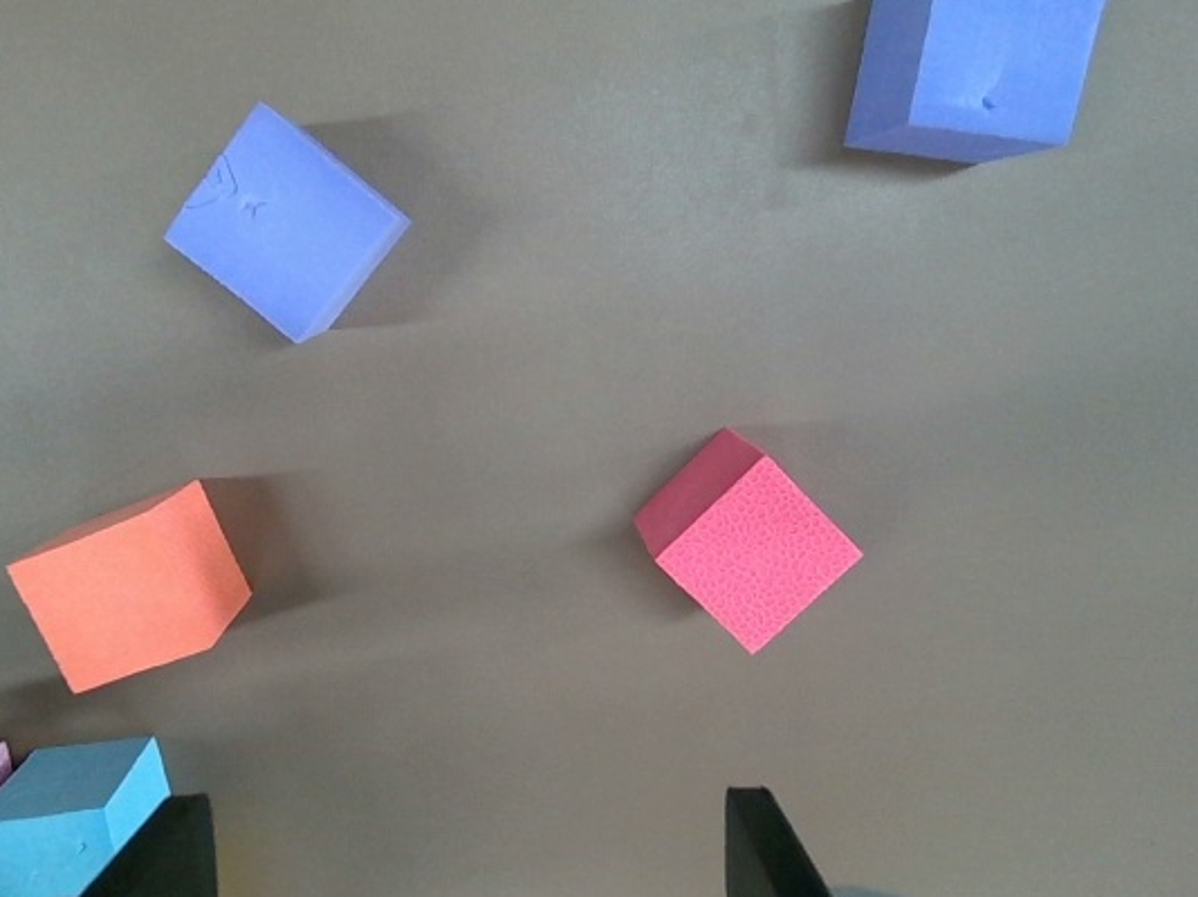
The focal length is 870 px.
Exceeds 20 cm in width: the red block located at column 730, row 530?
Answer: no
The light blue block located at column 77, row 801 or the cube located at column 979, row 43: which one is farther away from the camera?
Answer: the light blue block
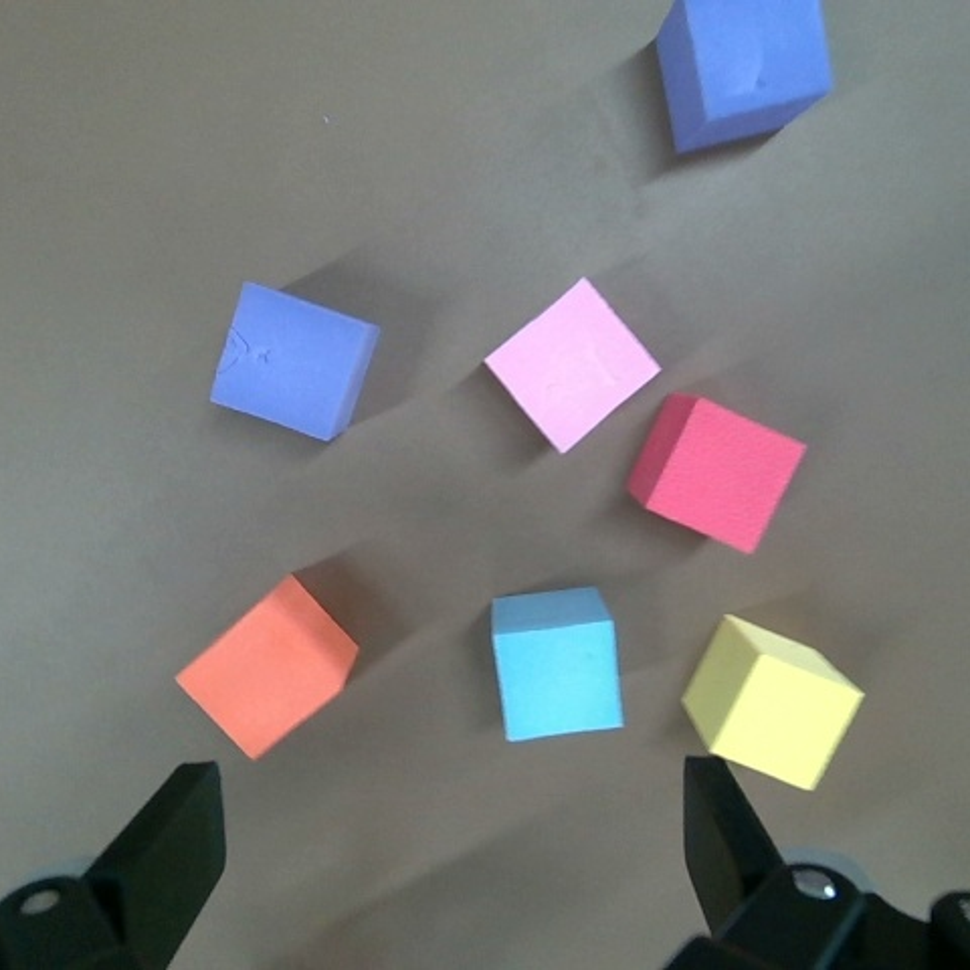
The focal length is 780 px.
Exceeds 4.9 cm in width: the pink cube located at column 574, row 362?
Answer: yes
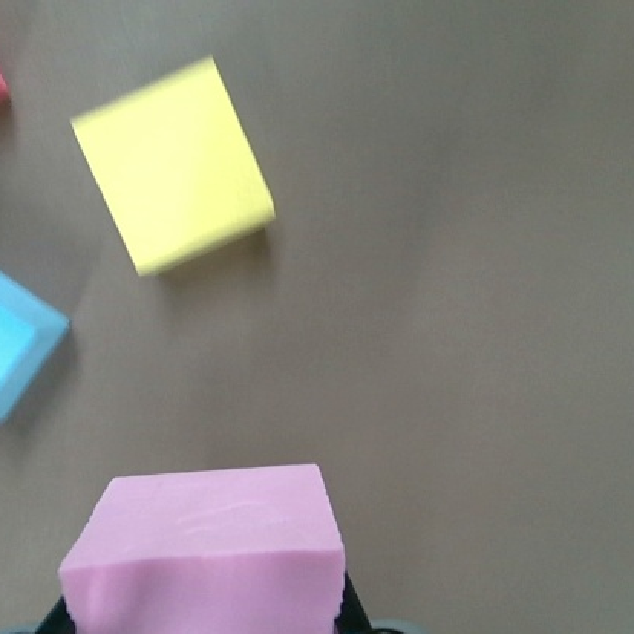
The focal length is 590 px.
Exceeds 4 cm in width: the yellow matte foam cube located at column 166, row 149?
Answer: yes
